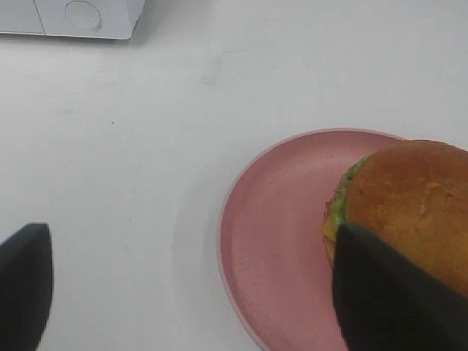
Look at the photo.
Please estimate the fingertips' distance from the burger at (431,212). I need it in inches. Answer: approx 7.9in
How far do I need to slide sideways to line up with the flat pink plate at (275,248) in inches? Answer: For the flat pink plate at (275,248): 2.5in to the right.
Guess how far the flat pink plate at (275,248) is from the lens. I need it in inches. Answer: It's 14.4in away.
